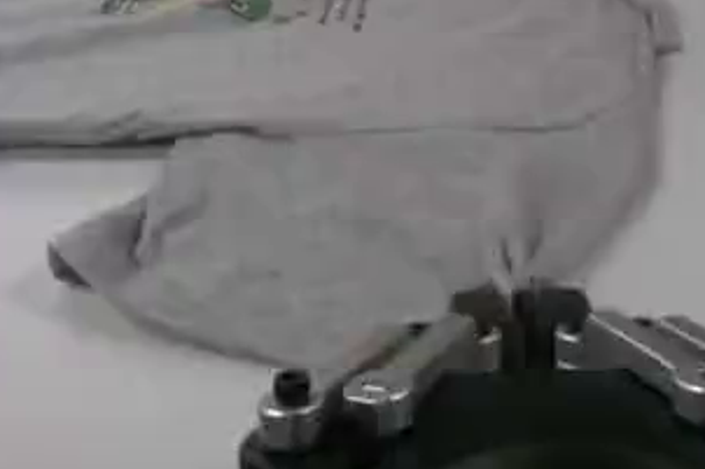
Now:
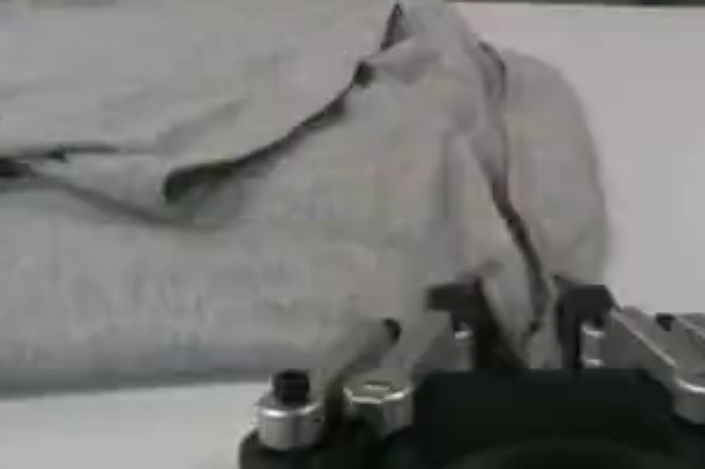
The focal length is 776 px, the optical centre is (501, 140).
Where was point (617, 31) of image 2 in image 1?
out of view
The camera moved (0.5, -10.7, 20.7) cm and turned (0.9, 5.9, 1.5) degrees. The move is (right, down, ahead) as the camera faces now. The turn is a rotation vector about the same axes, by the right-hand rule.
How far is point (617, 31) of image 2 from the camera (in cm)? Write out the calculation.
Match in image 1: out of view, so can't triangulate
Depth by eye ~ 43.1 cm
